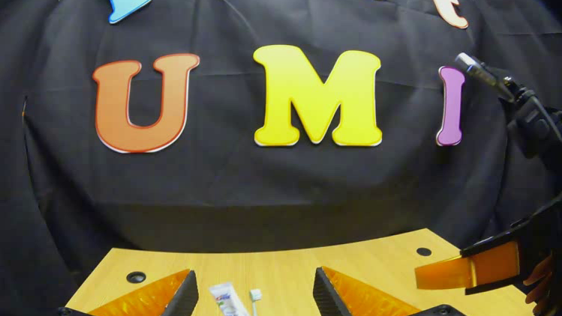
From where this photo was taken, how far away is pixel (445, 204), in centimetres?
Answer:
74.1 centimetres
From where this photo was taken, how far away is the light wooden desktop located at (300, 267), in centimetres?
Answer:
58.1 centimetres
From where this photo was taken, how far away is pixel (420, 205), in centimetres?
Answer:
71.8 centimetres
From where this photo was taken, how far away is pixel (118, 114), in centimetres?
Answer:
52.1 centimetres
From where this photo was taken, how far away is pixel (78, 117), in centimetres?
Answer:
47.6 centimetres
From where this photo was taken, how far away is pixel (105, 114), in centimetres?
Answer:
51.1 centimetres
